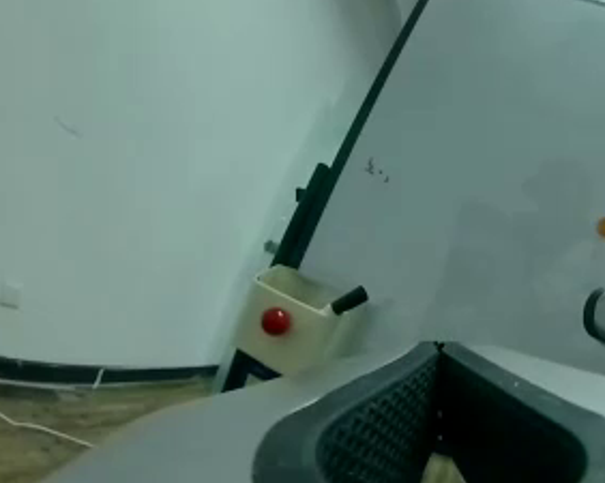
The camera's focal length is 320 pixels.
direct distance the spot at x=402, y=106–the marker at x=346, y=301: 35.1 cm.
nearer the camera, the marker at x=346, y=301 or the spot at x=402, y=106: The marker at x=346, y=301.
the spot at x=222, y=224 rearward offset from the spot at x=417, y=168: 177.5 cm.
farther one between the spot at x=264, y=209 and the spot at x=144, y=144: The spot at x=264, y=209.
